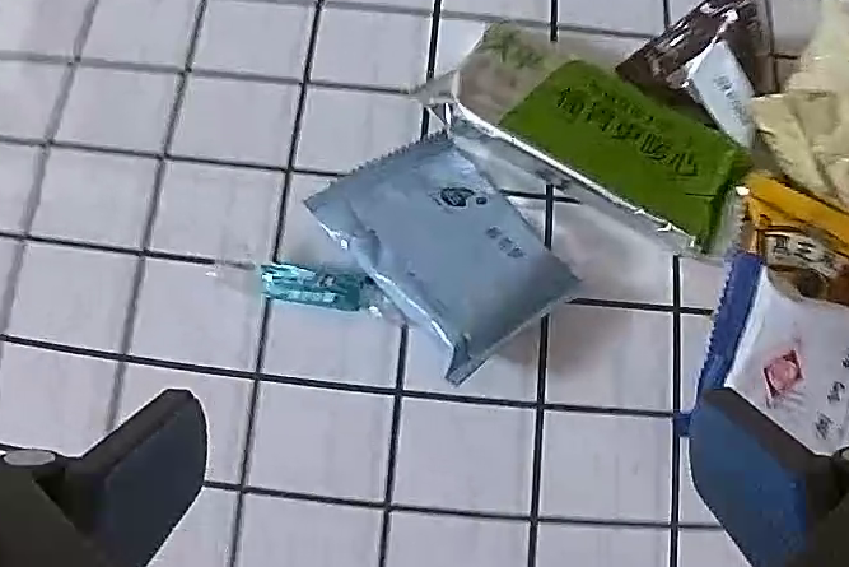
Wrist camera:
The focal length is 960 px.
1. If the green packet at 555,114 and the pale blue packet at 420,217 were swept rightward together in the camera's view, which of the green packet at 555,114 or the pale blue packet at 420,217 would be at the back, liable to be bumped from behind?
the pale blue packet
2. If the image were rotated 180 degrees in its own plane, which side of the pale blue packet at 420,217 would the green packet at 555,114 be on, right or left?
left
